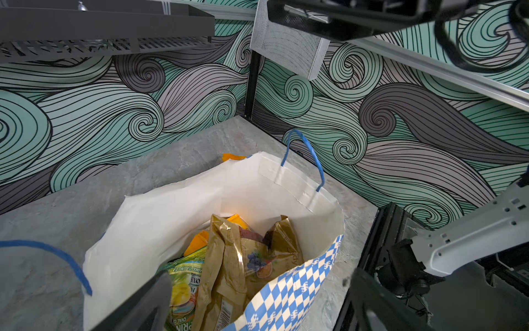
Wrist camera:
Input: Moving 30 centimeters along the pointing direction, do the gripper's fingertips undershoot the golden-brown packet near 229,258?
A) Yes B) No
Output: B)
Input: In which horizontal direction in the image should the gripper be moved to line up with the golden-brown packet near 229,258?
A) left B) right
Output: A)
Input: What direction should the gripper shift laterally to get farther from the green-yellow packet near 183,283?
A) left B) right
Output: B)
Input: Would 7.4 centimeters of travel straight ahead put the fingertips further forward than the green-yellow packet near 183,283?
A) No B) Yes
Output: A)
